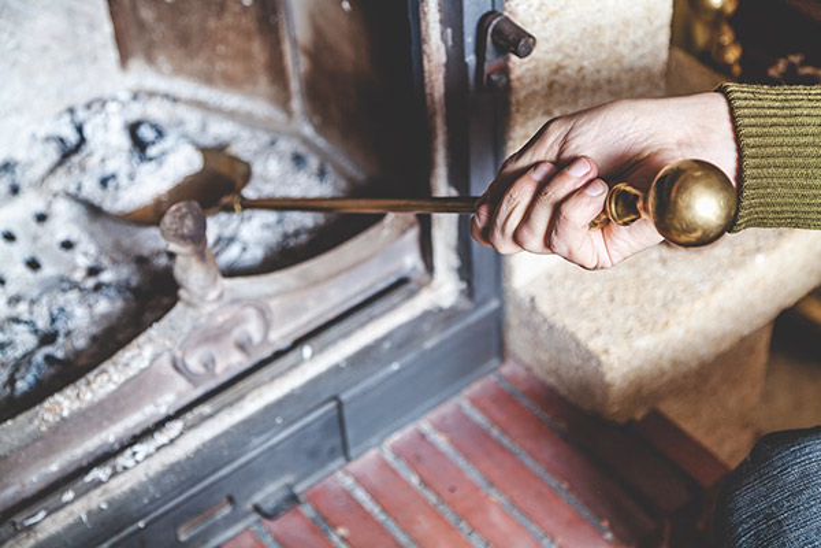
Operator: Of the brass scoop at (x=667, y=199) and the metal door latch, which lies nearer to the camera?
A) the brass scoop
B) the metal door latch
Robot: A
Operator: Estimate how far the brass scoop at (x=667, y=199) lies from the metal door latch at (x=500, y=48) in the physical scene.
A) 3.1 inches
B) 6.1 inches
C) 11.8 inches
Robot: C
